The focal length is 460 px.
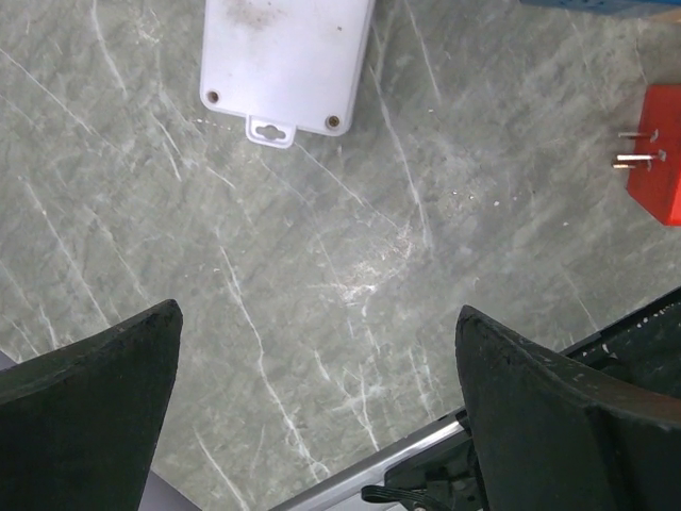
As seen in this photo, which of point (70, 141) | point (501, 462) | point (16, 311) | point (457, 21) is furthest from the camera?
point (16, 311)

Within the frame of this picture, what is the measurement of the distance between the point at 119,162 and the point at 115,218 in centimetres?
3.9

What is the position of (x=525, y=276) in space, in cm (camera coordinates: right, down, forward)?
(11.8, 1.3, 29.5)

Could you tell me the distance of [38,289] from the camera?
1.062 feet

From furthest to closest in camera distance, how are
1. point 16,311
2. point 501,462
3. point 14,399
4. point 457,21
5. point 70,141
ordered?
point 16,311
point 70,141
point 457,21
point 501,462
point 14,399

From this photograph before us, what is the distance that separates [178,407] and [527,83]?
1.090 ft

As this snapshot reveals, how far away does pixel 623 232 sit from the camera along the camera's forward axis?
0.913ft

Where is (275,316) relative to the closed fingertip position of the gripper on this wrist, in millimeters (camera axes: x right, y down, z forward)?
(-38, 24, 170)

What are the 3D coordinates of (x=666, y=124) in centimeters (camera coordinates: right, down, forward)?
(15.7, -6.3, 22.0)

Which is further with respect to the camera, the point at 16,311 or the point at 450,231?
the point at 16,311

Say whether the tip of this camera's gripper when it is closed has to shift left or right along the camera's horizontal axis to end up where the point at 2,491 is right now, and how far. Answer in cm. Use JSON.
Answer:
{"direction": "left", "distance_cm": 4.5}

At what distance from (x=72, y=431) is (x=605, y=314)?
0.312 meters

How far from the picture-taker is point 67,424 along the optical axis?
0.085 metres

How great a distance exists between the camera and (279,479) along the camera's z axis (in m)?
0.386

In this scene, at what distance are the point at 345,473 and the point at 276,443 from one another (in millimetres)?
63

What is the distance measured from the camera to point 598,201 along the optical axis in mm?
272

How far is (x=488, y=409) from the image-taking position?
11.4 cm

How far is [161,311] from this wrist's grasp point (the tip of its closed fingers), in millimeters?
48

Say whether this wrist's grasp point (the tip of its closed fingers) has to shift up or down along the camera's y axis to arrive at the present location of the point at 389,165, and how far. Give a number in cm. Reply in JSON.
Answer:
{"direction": "up", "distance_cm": 7.1}

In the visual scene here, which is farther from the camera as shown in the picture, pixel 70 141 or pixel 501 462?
pixel 70 141

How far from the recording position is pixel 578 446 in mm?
72

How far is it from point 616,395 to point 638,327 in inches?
10.65

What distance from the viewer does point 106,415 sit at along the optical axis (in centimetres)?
9.9

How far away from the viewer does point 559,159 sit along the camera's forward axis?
263mm

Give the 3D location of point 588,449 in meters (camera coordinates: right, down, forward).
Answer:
(0.038, 0.029, 0.069)

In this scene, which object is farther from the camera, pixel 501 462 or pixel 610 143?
pixel 610 143

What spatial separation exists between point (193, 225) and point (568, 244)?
0.237 meters
